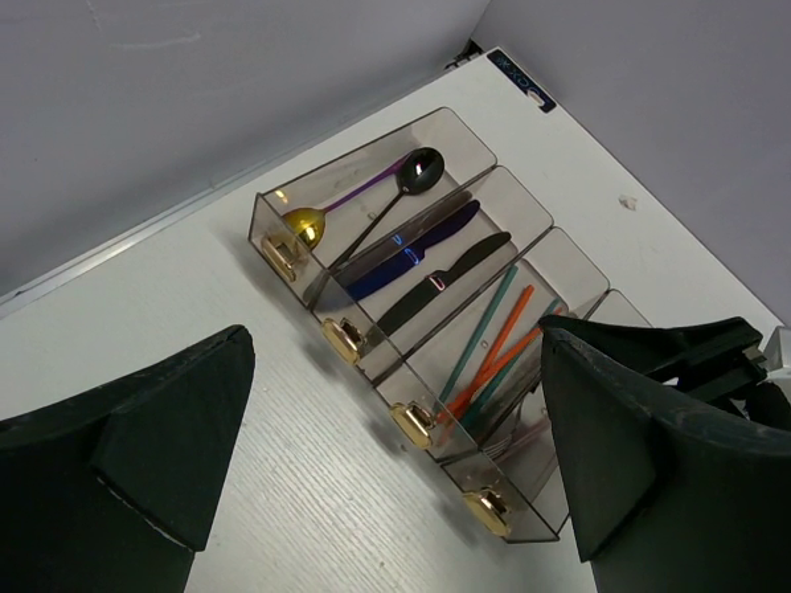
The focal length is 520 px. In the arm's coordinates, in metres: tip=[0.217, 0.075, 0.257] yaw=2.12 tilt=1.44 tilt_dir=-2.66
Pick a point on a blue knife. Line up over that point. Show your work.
Blue knife: at (401, 262)
Where the gripper would land: (250, 480)
Gap right in the picture ≈ 0.102 m
Gap up in the picture ≈ 0.193 m
Picture right, in the arm's axes = (cos(yaw), sin(yaw)) = (cos(2.12), sin(2.12)) = (-0.522, 0.853)
Picture up, in the arm's axes = (-sin(yaw), cos(yaw)) = (-0.853, -0.522)
Move = gap right · picture right + gap up · picture up = 0.102 · (-0.522, 0.853) + 0.193 · (-0.853, -0.522) = (-0.218, -0.014) m
Target = tip + move = (0.217, 0.075) + (-0.218, -0.014) = (-0.001, 0.061) m
Distance to move = √((-0.218)² + (-0.014)²) = 0.218 m
Already lined up (within 0.02 m)? 0.218 ≥ 0.02, so no
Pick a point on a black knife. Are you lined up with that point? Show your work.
Black knife: at (437, 282)
Where the gripper would land: (250, 480)
Gap right in the picture ≈ 0.138 m
Gap up in the picture ≈ 0.181 m
Picture right, in the arm's axes = (cos(yaw), sin(yaw)) = (cos(2.12), sin(2.12)) = (-0.522, 0.853)
Picture up, in the arm's axes = (-sin(yaw), cos(yaw)) = (-0.853, -0.522)
Move = gap right · picture right + gap up · picture up = 0.138 · (-0.522, 0.853) + 0.181 · (-0.853, -0.522) = (-0.226, 0.023) m
Target = tip + move = (0.217, 0.075) + (-0.226, 0.023) = (-0.009, 0.098) m
Distance to move = √((-0.226)² + 0.023²) = 0.227 m
Lined up (within 0.02 m)? 0.227 ≥ 0.02, so no
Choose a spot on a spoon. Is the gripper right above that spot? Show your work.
Spoon: at (307, 221)
Where the gripper would land: (250, 480)
Gap right in the picture ≈ 0.011 m
Gap up in the picture ≈ 0.204 m
Picture right, in the arm's axes = (cos(yaw), sin(yaw)) = (cos(2.12), sin(2.12)) = (-0.522, 0.853)
Picture up, in the arm's axes = (-sin(yaw), cos(yaw)) = (-0.853, -0.522)
Move = gap right · picture right + gap up · picture up = 0.011 · (-0.522, 0.853) + 0.204 · (-0.853, -0.522) = (-0.180, -0.097) m
Target = tip + move = (0.217, 0.075) + (-0.180, -0.097) = (0.037, -0.022) m
Distance to move = √((-0.180)² + (-0.097)²) = 0.204 m
Lined up (within 0.02 m)? 0.204 ≥ 0.02, so no
